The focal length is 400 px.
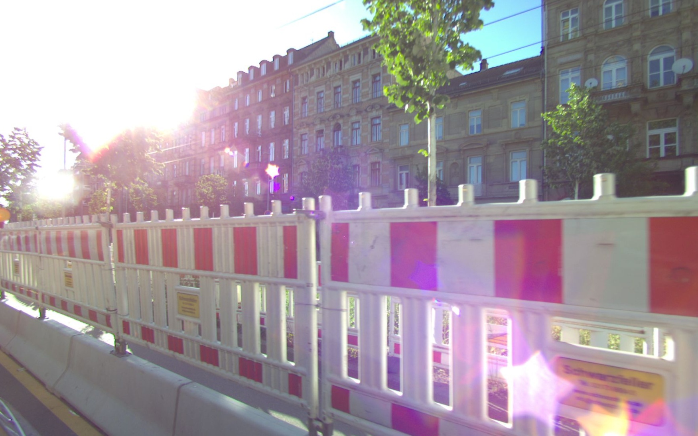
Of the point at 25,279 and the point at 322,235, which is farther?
the point at 322,235

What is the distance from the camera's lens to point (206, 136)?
2377mm

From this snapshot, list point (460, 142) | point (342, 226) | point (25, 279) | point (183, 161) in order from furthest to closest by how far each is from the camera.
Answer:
point (183, 161) > point (342, 226) > point (460, 142) > point (25, 279)

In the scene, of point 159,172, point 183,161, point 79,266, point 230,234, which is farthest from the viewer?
point 183,161

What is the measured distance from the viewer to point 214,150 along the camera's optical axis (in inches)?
2028

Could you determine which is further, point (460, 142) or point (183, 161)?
point (183, 161)

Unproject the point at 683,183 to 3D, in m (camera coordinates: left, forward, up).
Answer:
(-17.84, 22.16, 1.78)

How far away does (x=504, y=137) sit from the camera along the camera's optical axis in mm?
28390

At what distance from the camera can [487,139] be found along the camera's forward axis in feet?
95.5

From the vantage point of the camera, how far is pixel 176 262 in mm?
6242

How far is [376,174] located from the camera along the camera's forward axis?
116ft

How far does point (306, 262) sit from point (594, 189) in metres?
15.4

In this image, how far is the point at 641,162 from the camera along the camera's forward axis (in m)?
18.9

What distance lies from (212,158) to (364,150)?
24916 mm

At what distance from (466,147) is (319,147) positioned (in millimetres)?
15343

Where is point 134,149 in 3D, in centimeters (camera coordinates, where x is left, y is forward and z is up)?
(596, 1080, 186)

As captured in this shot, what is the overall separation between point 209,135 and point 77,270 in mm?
9822

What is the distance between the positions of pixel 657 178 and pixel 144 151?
25.7 meters

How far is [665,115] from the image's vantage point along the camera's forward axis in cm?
2312

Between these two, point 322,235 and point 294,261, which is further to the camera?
point 322,235

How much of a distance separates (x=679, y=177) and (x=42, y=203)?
106 feet

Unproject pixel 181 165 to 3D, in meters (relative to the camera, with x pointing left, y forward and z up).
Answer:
(24.11, 56.21, 7.25)

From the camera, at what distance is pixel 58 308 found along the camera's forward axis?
7613 mm
